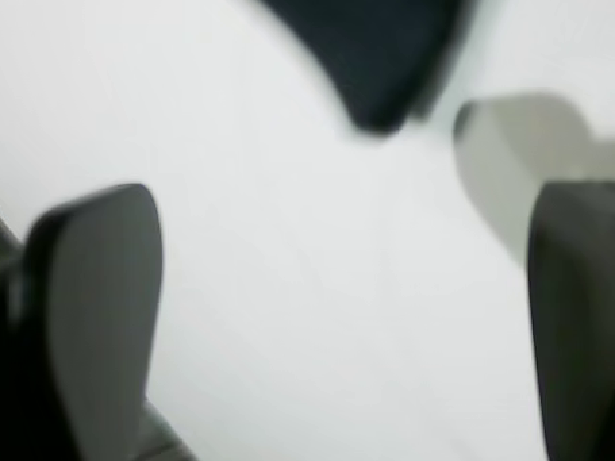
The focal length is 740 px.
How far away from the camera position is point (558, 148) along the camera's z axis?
5.54 inches

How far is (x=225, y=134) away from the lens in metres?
0.255

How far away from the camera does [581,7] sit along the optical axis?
0.400ft

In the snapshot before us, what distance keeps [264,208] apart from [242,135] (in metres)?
0.030

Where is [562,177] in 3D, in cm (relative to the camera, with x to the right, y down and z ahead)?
(5.1, -1.0, 14.3)

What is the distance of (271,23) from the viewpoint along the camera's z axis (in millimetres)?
194

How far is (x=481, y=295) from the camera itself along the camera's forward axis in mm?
187

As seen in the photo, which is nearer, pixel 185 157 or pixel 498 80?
pixel 498 80

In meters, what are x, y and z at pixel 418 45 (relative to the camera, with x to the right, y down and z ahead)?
(0.024, -0.039, 0.156)

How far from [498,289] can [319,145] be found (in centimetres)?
6.6

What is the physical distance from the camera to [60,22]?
1.040 ft

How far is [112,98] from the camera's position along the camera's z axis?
319 mm

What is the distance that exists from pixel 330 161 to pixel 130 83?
11.8 cm

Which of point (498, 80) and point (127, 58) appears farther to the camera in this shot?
point (127, 58)

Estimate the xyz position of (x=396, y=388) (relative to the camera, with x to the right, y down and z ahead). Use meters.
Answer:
(0.033, 0.057, 0.260)

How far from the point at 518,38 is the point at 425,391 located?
0.141 meters

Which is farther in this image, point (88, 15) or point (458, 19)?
point (88, 15)

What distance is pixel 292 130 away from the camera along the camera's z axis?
21.6cm

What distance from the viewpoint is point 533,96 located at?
0.139 metres

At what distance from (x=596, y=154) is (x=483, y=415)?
11.1 centimetres
